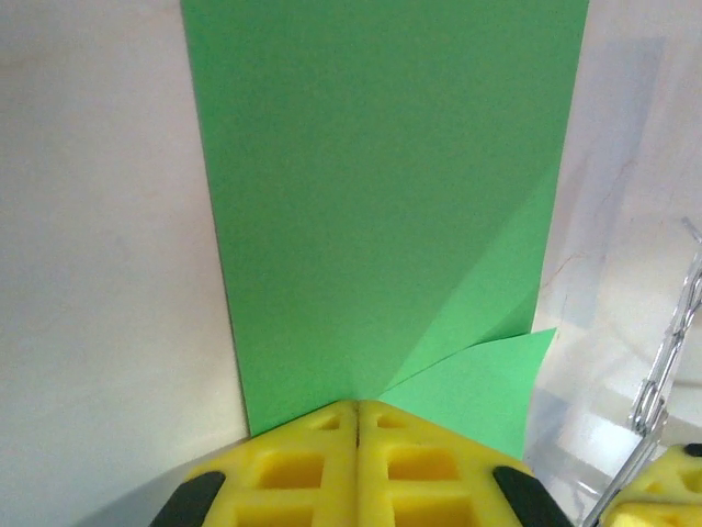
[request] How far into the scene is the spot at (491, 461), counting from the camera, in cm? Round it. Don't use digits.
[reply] seven centimetres
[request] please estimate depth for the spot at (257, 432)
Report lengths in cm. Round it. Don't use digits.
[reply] eight centimetres
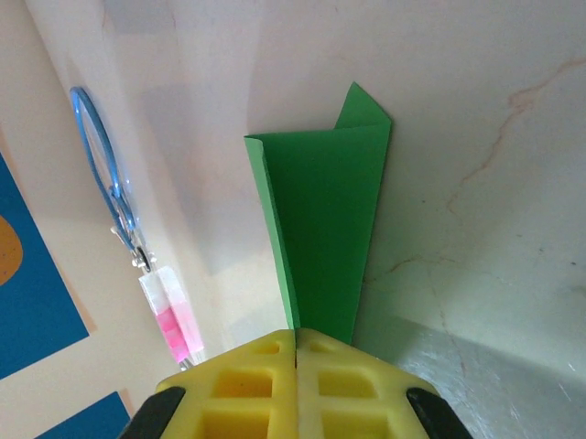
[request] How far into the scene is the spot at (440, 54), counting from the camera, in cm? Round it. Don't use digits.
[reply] eight centimetres
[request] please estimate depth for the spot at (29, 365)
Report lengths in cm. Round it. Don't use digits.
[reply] sixty-one centimetres
